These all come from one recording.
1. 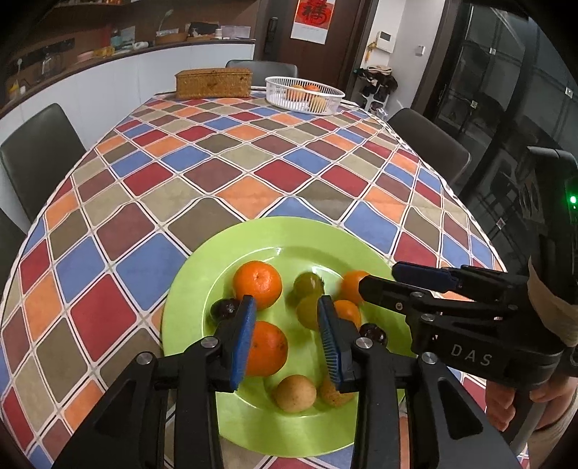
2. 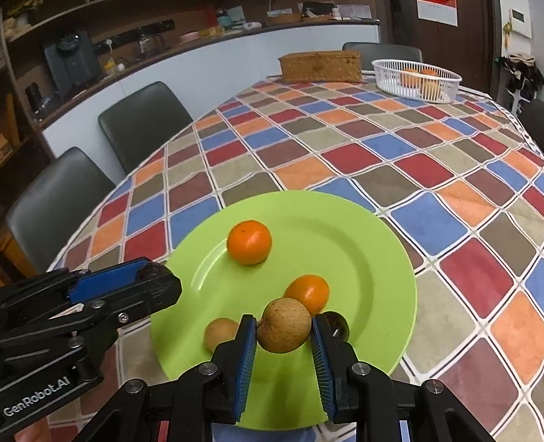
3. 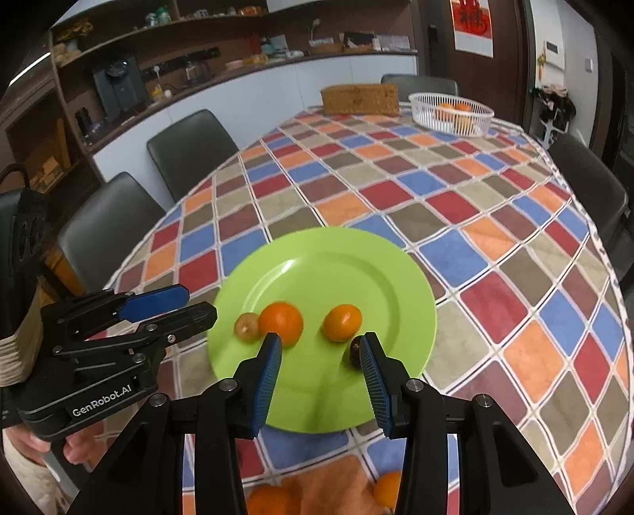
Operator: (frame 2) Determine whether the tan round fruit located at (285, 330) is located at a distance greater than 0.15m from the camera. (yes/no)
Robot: No.
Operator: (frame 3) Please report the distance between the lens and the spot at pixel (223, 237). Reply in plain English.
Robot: The depth is 0.351m.
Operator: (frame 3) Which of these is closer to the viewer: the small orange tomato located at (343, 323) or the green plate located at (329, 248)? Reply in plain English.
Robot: The small orange tomato is in front.
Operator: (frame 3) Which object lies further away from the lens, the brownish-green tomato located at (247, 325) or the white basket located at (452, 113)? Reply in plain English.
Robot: The white basket is further.
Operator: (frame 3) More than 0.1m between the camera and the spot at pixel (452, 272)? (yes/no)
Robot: Yes.
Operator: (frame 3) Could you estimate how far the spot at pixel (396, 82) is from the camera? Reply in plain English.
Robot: I'd estimate 0.797m.
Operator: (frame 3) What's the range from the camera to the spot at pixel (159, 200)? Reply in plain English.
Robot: The depth is 0.823m.
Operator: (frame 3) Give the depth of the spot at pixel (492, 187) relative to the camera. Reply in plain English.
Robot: 0.332m from the camera.
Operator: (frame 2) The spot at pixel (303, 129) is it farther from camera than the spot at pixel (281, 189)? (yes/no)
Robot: Yes.
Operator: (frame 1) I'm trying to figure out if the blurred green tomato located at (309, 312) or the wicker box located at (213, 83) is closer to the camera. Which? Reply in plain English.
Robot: That would be the blurred green tomato.
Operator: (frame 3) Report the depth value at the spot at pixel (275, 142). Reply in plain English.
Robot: About 0.599m from the camera.
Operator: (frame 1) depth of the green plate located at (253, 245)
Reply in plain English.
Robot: That's 0.211m.
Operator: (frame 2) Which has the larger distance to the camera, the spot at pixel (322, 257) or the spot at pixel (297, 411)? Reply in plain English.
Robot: Farther: the spot at pixel (322, 257)
